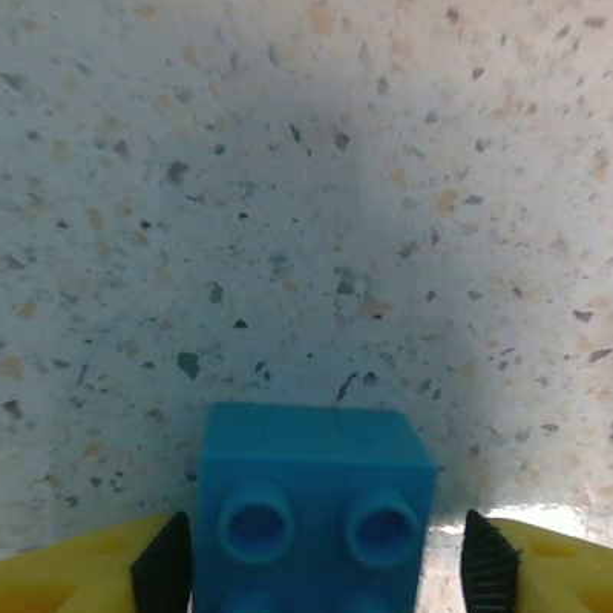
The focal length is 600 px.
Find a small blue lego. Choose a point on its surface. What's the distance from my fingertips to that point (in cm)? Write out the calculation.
Where the fingertips would meet: pixel (326, 546), depth ≈ 9.3 cm
Small blue lego: pixel (310, 481), depth ≈ 7.8 cm
Forward = object depth − fingertip depth = 7.8 − 9.3 = -1.5 cm
Right of the fingertips ≈ -0.2 cm
Down from the fingertips ≈ -1.4 cm
Straight-line distance = √(forward² + right² + down²) = √((-1.5)² + (-0.2)² + (-1.4)²) = 2.1 cm
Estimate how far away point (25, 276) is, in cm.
8.7
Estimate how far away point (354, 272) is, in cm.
9.1
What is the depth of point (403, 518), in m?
0.078
